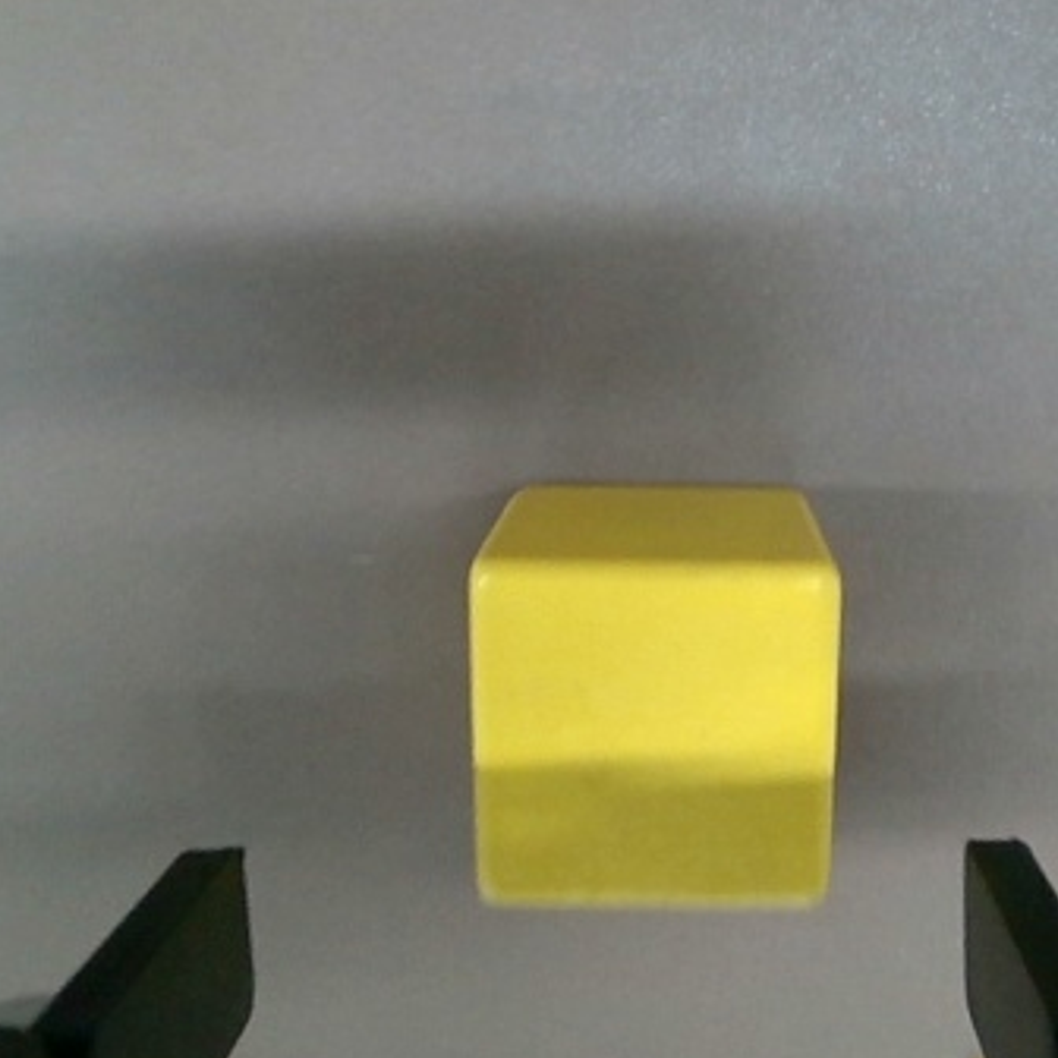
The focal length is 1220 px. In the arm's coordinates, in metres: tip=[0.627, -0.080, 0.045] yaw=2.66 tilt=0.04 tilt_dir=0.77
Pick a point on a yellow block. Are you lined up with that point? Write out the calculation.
Yellow block: pixel (656, 625)
Where the gripper would land: (609, 851)
Gap right in the picture ≈ 0.007 m
Gap up in the picture ≈ 0.032 m
Picture right, in the arm's axes = (cos(yaw), sin(yaw)) = (cos(2.66), sin(2.66)) = (-0.886, 0.463)
Picture up, in the arm's axes = (-sin(yaw), cos(yaw)) = (-0.463, -0.886)
Move = gap right * picture right + gap up * picture up = 0.007 * (-0.886, 0.463) + 0.032 * (-0.463, -0.886) = (-0.021, -0.025) m
Goal = tip + move = (0.627, -0.080) + (-0.021, -0.025) = (0.606, -0.105) m
Length of the move = sqrt((-0.021)^2 + (-0.025)^2) = 0.033 m
Lined up (within 0.02 m)? 0.033 >= 0.02, so no
